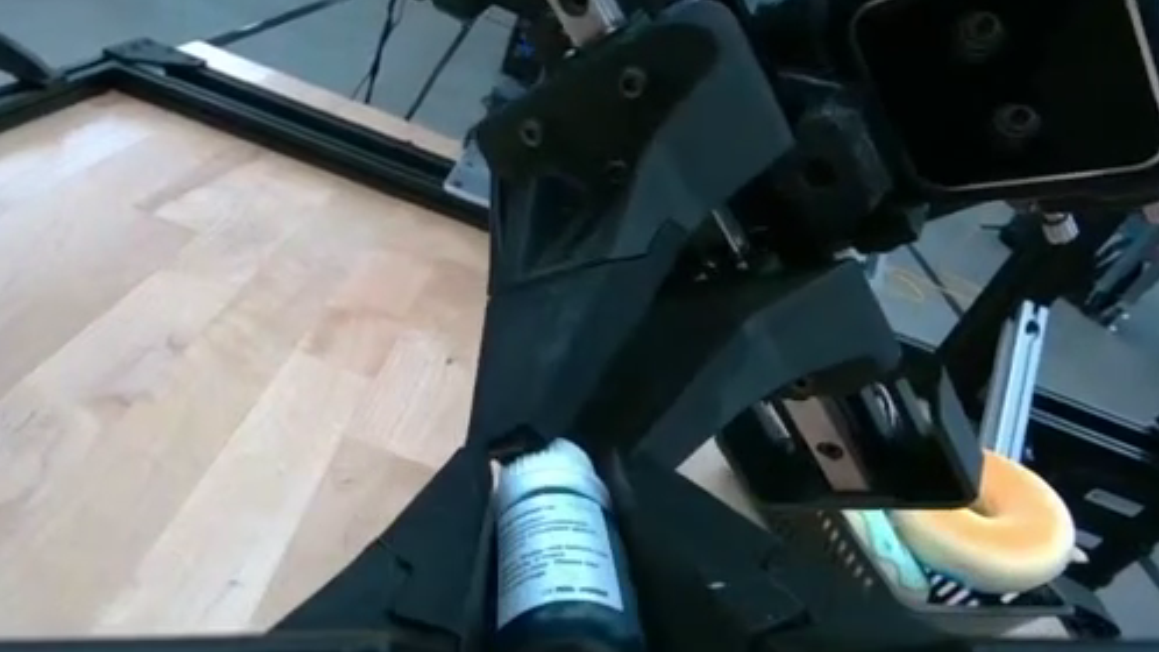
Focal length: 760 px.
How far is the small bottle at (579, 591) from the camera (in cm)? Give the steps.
Physical size: about 1.5 cm
Edge pixels: (496, 591), (634, 591)
Size in pixels = 634 - 496 = 138 px
Depth = focal length * physical size / size in pixels = 760 * 1.5 / 138 = 8.3 cm
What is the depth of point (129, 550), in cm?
28.3
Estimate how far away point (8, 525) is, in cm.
27.6
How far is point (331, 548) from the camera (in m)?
0.314
